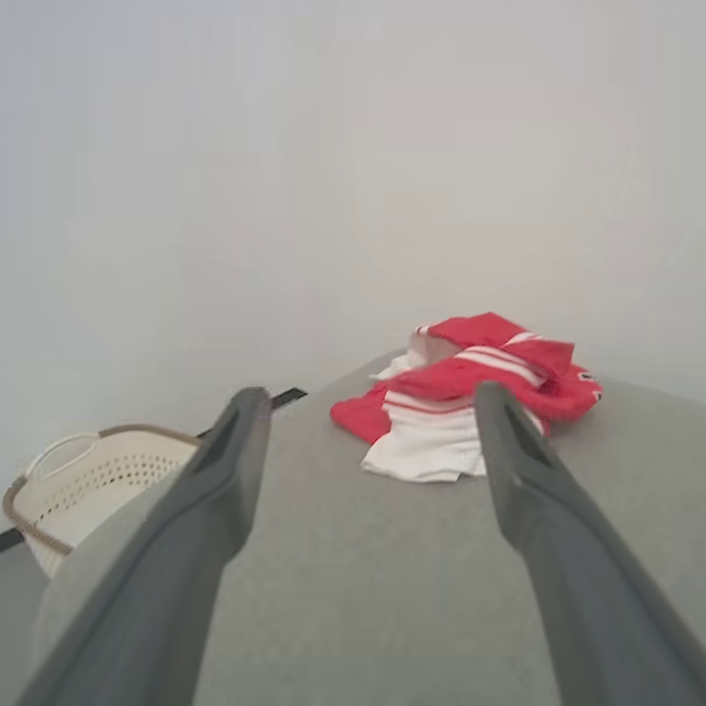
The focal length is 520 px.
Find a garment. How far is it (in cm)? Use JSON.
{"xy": [411, 415], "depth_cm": 40.9}
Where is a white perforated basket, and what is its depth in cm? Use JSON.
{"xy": [61, 499], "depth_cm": 77.3}
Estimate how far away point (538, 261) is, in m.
0.73
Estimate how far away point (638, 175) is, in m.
0.64
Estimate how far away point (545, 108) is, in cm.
67.0
